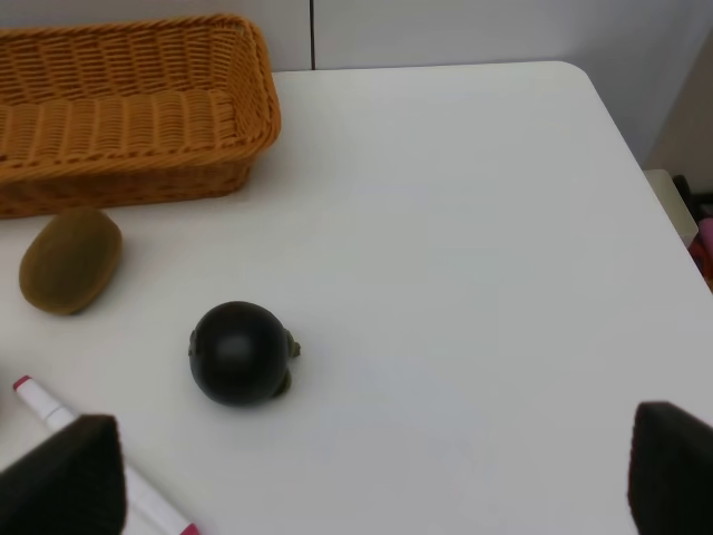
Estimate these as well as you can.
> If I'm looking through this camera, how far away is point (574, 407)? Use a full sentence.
The camera depth at point (574, 407) is 0.425 meters.
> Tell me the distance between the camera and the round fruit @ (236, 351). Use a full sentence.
The camera's distance to the round fruit @ (236, 351) comes out to 0.386 meters.
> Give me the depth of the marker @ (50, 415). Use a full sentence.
Measured from the camera, the marker @ (50, 415) is 0.404 meters away.
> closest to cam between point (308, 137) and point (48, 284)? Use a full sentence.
From the camera's viewpoint, the closer of point (308, 137) and point (48, 284) is point (48, 284).
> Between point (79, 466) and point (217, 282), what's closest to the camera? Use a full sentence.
Between point (79, 466) and point (217, 282), the one closer to the camera is point (79, 466).
